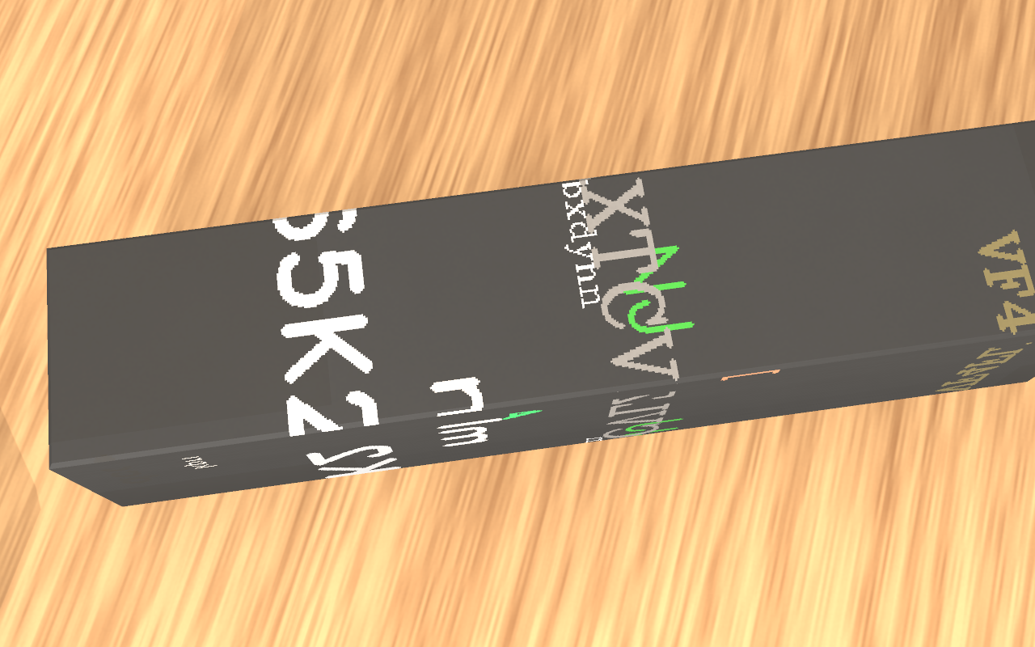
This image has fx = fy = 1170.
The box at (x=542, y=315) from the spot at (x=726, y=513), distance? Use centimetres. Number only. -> 6.3
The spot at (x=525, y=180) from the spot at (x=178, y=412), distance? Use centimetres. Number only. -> 9.8
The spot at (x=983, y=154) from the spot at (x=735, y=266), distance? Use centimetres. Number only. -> 5.3
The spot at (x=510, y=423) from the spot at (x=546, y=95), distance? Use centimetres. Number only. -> 8.9
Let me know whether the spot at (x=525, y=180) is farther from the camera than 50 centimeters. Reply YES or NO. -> NO
